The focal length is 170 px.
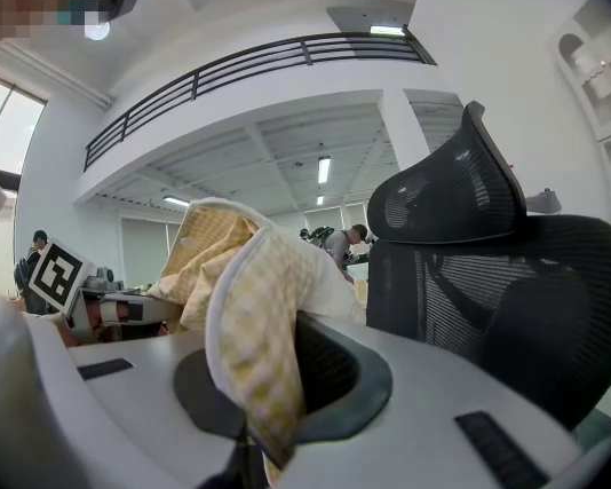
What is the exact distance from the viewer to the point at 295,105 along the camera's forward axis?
138.3cm

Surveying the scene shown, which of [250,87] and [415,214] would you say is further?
[250,87]

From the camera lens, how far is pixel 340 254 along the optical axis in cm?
202.1

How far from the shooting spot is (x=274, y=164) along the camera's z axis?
2824 millimetres

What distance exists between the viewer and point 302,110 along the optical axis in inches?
57.58

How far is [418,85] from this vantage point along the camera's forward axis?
1.22 m

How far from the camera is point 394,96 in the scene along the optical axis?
4.075 feet

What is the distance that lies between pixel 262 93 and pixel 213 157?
1529mm

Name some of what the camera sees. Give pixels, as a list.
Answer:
- black mesh chair (516, 300)

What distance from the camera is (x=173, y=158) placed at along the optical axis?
206.5 centimetres

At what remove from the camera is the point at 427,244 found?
27.9 cm

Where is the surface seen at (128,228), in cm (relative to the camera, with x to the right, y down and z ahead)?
(-500.1, -33.1, 347.6)

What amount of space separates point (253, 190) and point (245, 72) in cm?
289.1

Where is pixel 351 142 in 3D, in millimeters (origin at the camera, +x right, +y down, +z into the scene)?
(849, -1770, 2710)

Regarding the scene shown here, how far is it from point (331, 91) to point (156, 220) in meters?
5.67

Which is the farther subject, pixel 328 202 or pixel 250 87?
pixel 328 202

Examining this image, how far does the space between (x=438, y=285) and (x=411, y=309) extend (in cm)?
8.0

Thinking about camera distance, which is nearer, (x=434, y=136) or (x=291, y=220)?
(x=434, y=136)
